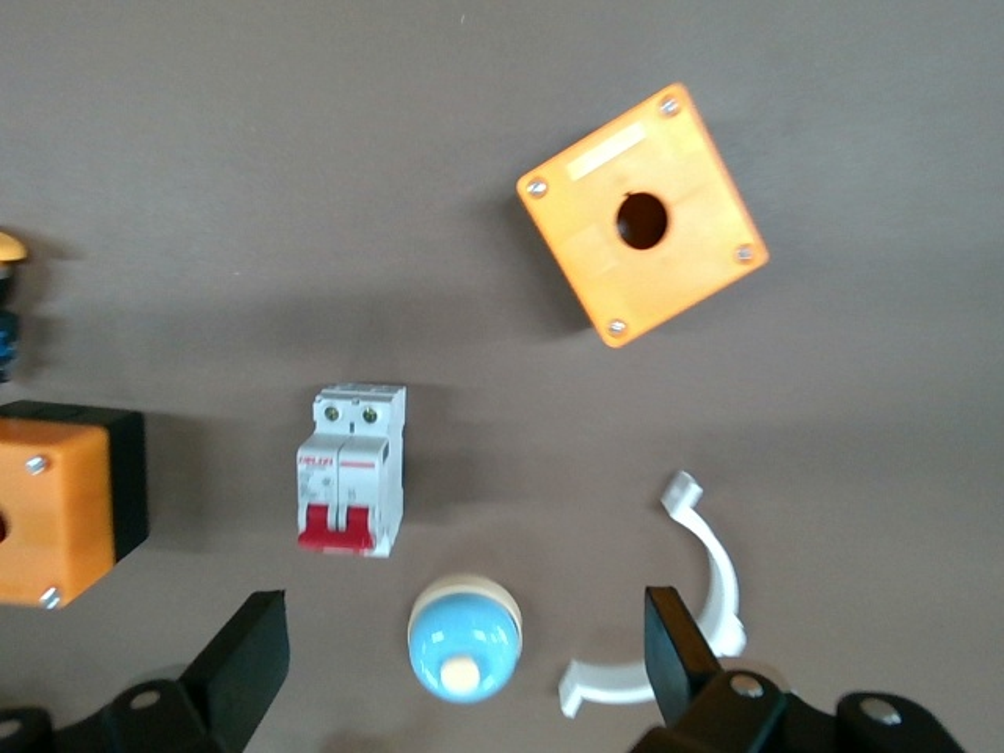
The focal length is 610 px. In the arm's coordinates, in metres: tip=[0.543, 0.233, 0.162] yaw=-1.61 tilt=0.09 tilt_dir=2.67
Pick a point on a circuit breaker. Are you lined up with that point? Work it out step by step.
Circuit breaker: pixel (350, 490)
Going straight down, the gripper lands at: (493, 430)
Gap right in the image ≈ -0.060 m
Gap up in the image ≈ -0.008 m
Image right, in the arm's axes = (cos(yaw), sin(yaw)) = (cos(-1.61), sin(-1.61)) = (-0.039, -0.999)
Image up, in the arm's axes = (-sin(yaw), cos(yaw)) = (0.999, -0.039)
Move = gap right × image right + gap up × image up = -0.060 × (-0.039, -0.999) + (-0.008) × (0.999, -0.039) = (-0.006, 0.060) m
New position = tip + move = (0.543, 0.233) + (-0.006, 0.060) = (0.537, 0.293) m
Distance to move = √((-0.006)² + 0.060²) = 0.060 m
Lined up (within 0.02 m)? 0.060 ≥ 0.02, so no
